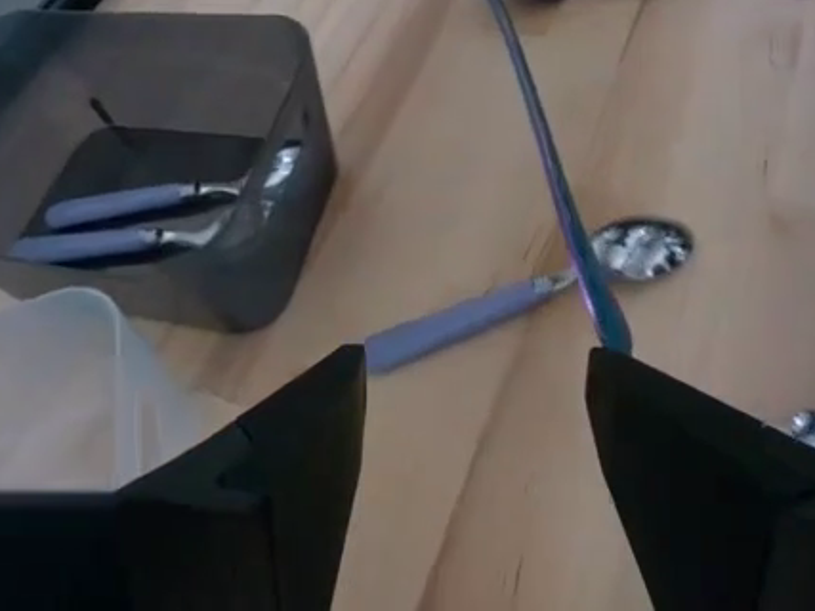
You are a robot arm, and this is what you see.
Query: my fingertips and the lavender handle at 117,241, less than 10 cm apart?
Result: no
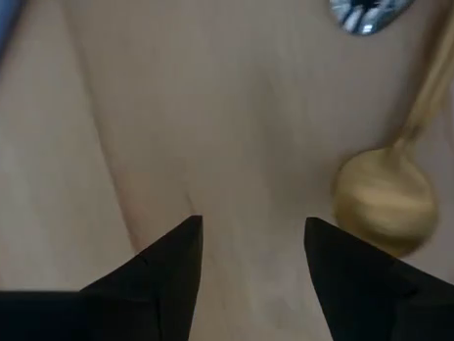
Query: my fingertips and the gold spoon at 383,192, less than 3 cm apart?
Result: no
